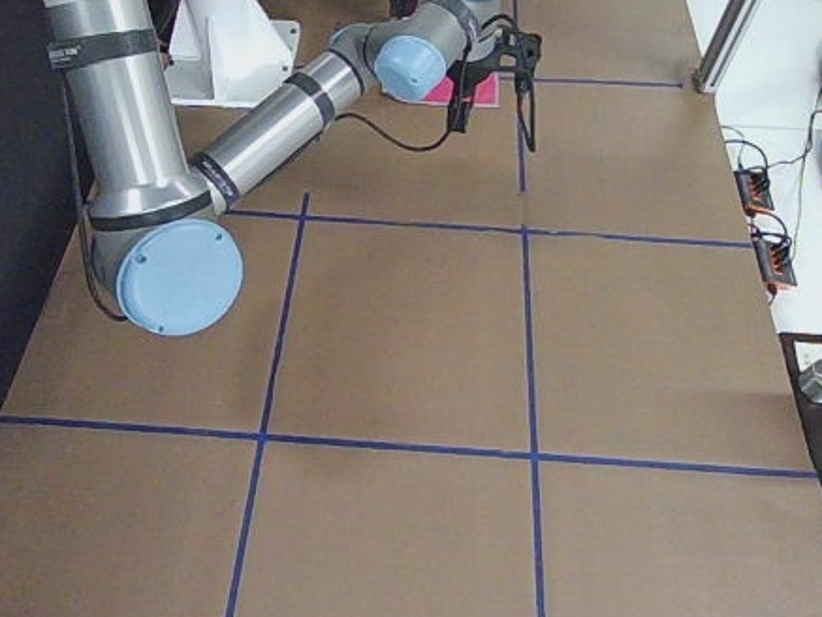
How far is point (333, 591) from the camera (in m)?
0.908
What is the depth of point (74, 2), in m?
0.582
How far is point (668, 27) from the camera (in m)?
1.569
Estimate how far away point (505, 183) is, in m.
1.304
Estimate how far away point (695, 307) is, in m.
1.152
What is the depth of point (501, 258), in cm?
120.6
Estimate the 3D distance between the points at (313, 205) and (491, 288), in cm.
35.7
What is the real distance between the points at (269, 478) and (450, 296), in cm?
40.4
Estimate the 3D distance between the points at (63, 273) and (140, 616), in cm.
56.3
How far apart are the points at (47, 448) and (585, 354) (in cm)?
82.4
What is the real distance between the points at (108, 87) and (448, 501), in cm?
69.8
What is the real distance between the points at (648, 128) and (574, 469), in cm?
72.2
